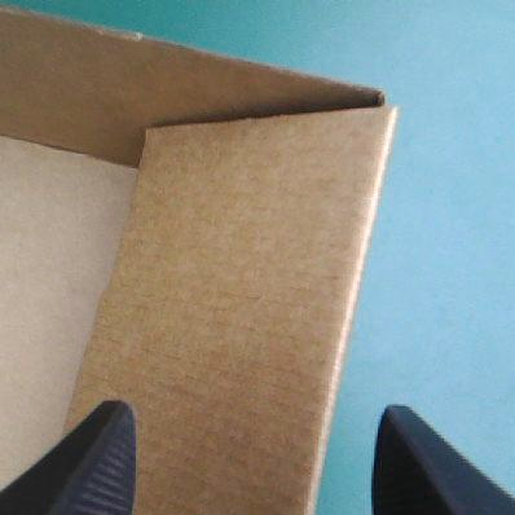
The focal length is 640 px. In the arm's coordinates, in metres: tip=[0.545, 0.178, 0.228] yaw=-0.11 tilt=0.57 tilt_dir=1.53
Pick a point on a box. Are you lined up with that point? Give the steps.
Box: pixel (3, 136)
Spot straight below the gripper: (257, 441)
Offset right in the picture ≈ -0.110 m
Offset up in the picture ≈ 0.119 m
Picture right, in the arm's axes = (cos(yaw), sin(yaw)) = (cos(-0.11), sin(-0.11)) = (0.994, -0.110)
Picture up, in the arm's axes = (-sin(yaw), cos(yaw)) = (0.110, 0.994)
Move = offset right × picture right + offset up × picture up = -0.110 × (0.994, -0.110) + 0.119 × (0.110, 0.994) = (-0.096, 0.130) m
Goal = tip + move = (0.545, 0.178) + (-0.096, 0.130) = (0.449, 0.308) m
Distance to move = √((-0.096)² + 0.130²) = 0.162 m
Lined up (within 0.02 m)? 0.162 ≥ 0.02, so no
